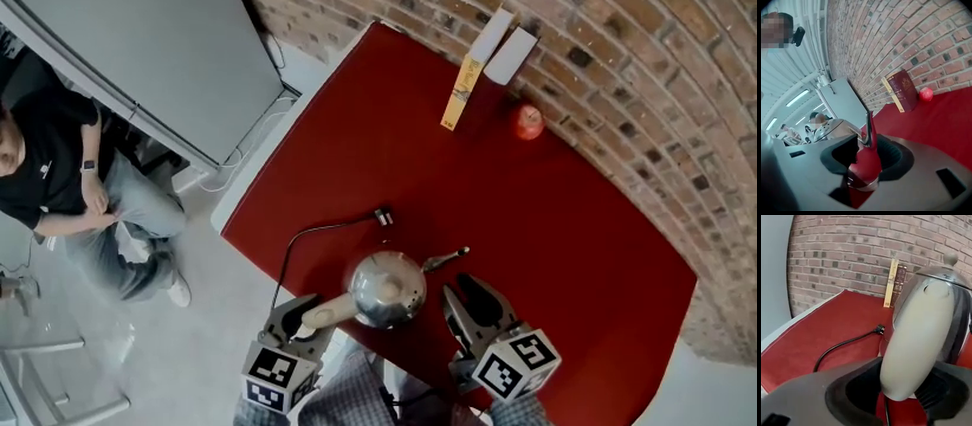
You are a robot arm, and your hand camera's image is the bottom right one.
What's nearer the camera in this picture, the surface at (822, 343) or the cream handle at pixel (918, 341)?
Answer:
Should be the cream handle at pixel (918, 341).
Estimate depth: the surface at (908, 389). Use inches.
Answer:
Its depth is about 2.6in.
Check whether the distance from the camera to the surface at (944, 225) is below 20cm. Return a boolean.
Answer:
False
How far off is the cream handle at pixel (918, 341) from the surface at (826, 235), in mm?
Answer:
Close to 814mm.
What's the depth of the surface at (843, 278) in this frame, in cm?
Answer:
Somewhere near 64.6cm.
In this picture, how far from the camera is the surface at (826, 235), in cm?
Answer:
Its depth is about 53.7cm.
